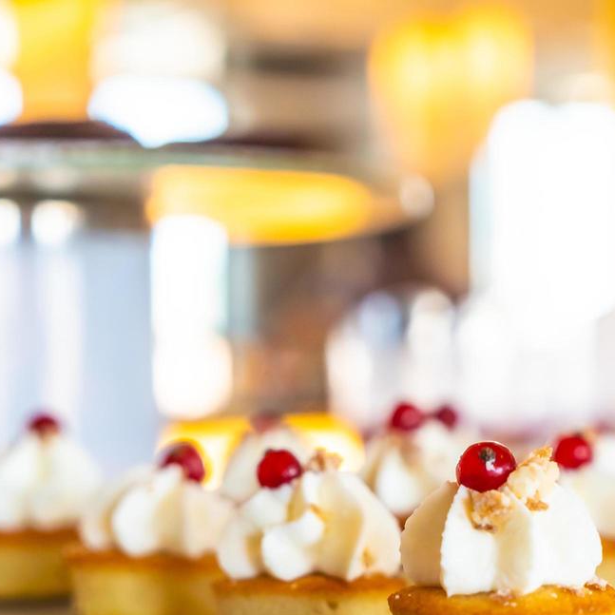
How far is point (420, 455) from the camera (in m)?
0.716
